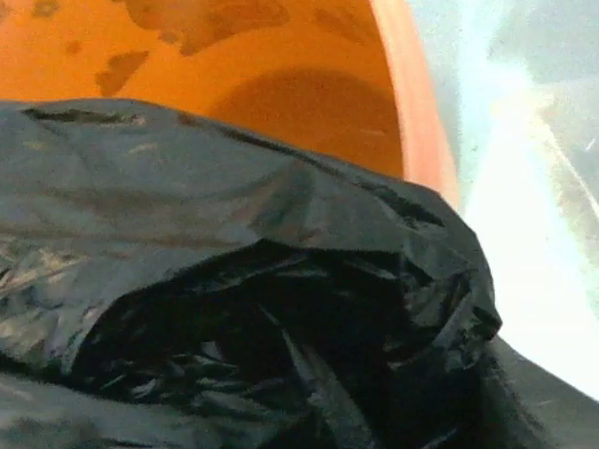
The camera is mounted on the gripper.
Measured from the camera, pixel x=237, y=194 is 96 mm away.
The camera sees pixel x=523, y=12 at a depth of 326 mm.
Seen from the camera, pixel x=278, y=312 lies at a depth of 93 mm.
